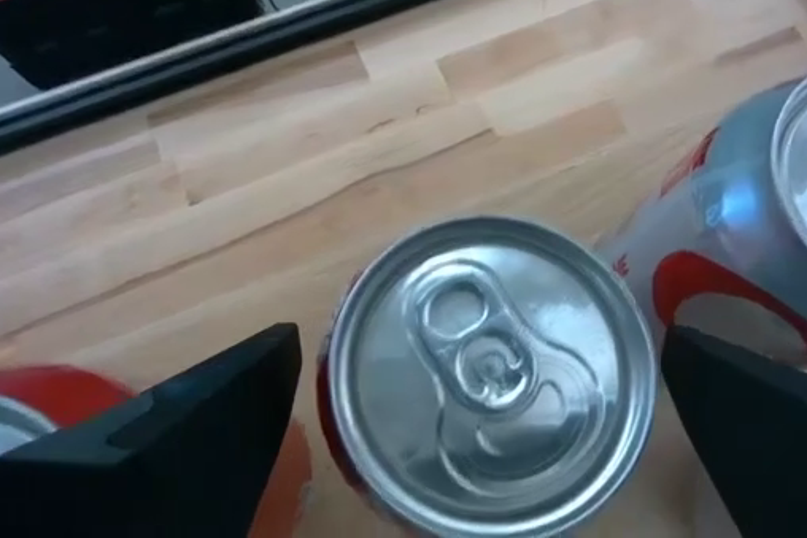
Operator: How far are the tips of the gripper jaws from the can seen at <493, 435>? Reply in plain English.
Robot: About 21 mm straight-line.
